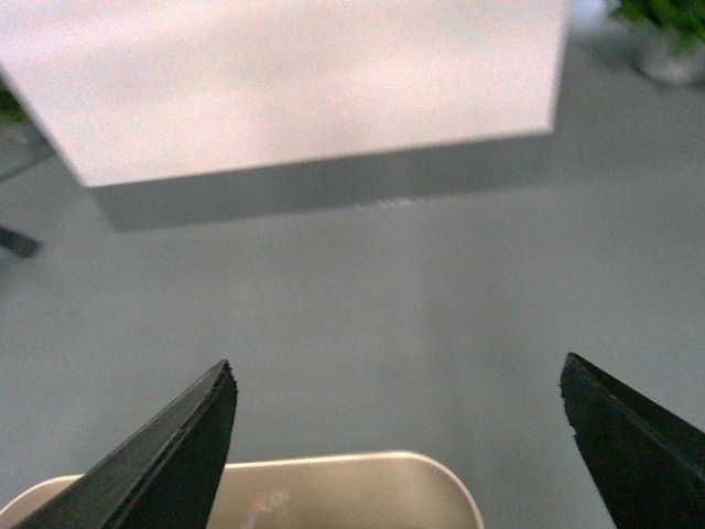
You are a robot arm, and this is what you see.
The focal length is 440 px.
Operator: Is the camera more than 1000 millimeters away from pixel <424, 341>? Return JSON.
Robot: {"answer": false}
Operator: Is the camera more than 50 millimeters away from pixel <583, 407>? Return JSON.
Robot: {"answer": true}
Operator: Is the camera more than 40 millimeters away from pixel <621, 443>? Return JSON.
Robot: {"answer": true}
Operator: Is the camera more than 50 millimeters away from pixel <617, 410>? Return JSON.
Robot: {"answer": true}
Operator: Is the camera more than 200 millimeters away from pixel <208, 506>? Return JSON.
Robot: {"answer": false}
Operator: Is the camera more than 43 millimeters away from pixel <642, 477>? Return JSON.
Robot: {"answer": true}
